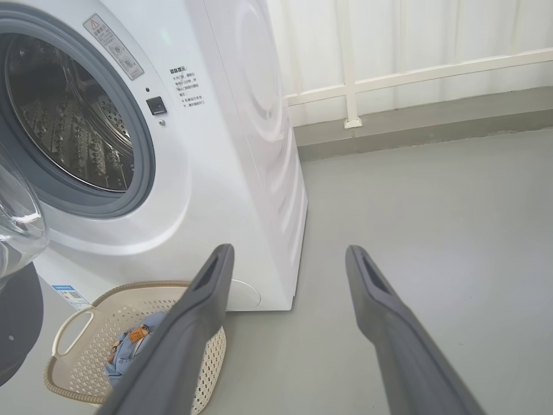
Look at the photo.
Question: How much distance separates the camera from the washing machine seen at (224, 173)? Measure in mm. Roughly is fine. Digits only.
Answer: 423

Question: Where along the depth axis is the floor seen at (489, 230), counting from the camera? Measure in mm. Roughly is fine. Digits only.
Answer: 676

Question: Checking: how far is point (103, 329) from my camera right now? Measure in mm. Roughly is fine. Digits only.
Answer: 591

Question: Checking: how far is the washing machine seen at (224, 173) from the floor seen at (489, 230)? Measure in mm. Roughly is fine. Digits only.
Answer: 660

